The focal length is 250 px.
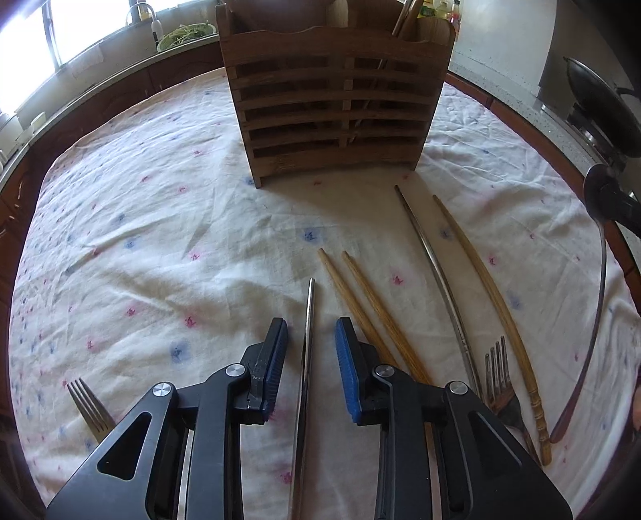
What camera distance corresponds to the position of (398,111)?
0.143 m

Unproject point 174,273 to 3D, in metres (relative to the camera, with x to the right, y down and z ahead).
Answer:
(-0.085, 0.007, 0.141)

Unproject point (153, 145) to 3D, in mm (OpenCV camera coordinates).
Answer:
(-184, -139, 228)

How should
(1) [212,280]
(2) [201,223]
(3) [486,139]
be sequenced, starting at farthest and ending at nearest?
(3) [486,139] > (2) [201,223] > (1) [212,280]

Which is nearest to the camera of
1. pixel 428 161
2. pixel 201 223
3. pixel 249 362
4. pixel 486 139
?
pixel 249 362

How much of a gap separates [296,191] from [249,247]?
5.6 cm

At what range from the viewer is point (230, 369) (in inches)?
3.12

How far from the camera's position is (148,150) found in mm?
222

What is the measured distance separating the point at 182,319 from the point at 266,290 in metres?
0.053

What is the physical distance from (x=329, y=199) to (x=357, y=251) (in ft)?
0.152

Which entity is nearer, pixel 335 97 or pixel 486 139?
pixel 335 97

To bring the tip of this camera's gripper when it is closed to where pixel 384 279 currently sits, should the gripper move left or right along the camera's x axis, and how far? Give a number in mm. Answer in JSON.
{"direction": "right", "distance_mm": 45}

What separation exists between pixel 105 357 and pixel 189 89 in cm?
38.9

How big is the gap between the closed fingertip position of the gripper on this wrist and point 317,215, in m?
0.075

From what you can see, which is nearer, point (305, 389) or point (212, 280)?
point (305, 389)

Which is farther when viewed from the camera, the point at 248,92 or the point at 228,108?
the point at 228,108

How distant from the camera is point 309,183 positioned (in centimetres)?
18.0

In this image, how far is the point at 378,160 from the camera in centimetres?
18.2

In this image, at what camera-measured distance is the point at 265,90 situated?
4.67 inches

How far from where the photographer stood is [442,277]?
138mm

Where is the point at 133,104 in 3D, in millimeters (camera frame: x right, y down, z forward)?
(-758, -685, 700)

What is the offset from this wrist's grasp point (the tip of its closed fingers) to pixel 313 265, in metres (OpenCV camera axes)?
(0.004, -0.033, 0.014)

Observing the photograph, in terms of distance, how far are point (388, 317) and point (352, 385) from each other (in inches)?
2.35

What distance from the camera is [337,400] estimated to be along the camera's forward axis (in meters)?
0.106

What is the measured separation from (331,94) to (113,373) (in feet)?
0.724

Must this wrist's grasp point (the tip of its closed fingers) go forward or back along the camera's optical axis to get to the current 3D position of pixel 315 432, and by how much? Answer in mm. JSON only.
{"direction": "back", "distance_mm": 32}

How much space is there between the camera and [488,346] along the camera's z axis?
4.52 inches
